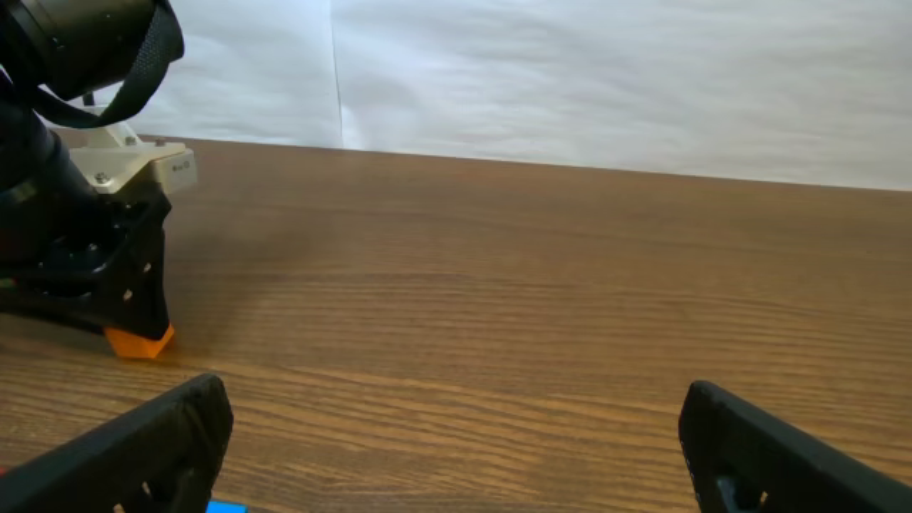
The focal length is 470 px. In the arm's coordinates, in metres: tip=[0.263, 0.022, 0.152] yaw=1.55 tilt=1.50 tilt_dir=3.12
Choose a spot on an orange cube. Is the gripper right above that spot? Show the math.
Orange cube: pixel (140, 341)
Where the gripper would land: below the image
Gap right in the image ≈ -0.207 m
Gap up in the image ≈ 0.159 m
Image right, in the arm's axes = (cos(yaw), sin(yaw)) = (cos(1.55), sin(1.55)) = (0.021, 1.000)
Image up, in the arm's axes = (-sin(yaw), cos(yaw)) = (-1.000, 0.021)
Move = gap right · image right + gap up · image up = -0.207 · (0.021, 1.000) + 0.159 · (-1.000, 0.021) = (-0.163, -0.204) m
New position = tip + move = (0.263, 0.022) + (-0.163, -0.204) = (0.100, -0.182) m
Length of the move = √((-0.163)² + (-0.204)²) = 0.261 m
Lined up (within 0.02 m)? 0.261 ≥ 0.02, so no
